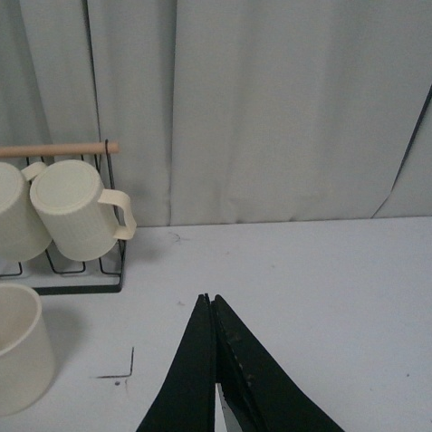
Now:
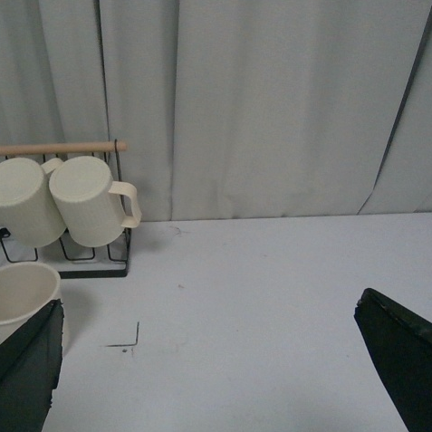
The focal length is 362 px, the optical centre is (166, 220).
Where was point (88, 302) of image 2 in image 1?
[77, 322]
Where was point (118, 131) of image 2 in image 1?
[109, 131]
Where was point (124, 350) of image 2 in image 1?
[117, 383]
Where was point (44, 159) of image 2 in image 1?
[28, 163]
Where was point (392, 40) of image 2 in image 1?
[422, 24]
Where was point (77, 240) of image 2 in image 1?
[65, 253]
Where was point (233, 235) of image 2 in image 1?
[237, 242]
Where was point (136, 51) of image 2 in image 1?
[128, 38]
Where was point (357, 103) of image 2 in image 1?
[377, 97]
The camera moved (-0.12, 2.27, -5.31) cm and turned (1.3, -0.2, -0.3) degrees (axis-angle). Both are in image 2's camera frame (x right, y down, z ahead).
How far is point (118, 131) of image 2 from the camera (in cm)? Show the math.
In image 1: (109, 131)
Lens distortion: small
With the camera's turn undone = (109, 131) rotated by (-1.3, 0.2, 0.3) degrees = (111, 139)
Shift in y = 139 - 131 = 8 px, too small to triangulate
Depth ≈ 52.2 cm
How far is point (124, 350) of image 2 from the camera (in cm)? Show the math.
In image 1: (117, 383)
Lens distortion: small
With the camera's turn undone = (117, 383) rotated by (-1.3, 0.2, 0.3) degrees = (117, 393)
Shift in y = 393 - 350 = 43 px
Pixels from centre = 393 - 220 = 173 px
Depth = (focal length · move down - pixels from centre · move ahead) / shift = (362 · 2.27 - 173 · (-5.31)) / 43 = (821.74 - (-918.63)) / 43 = 1740.37 / 43 = 40.5 cm
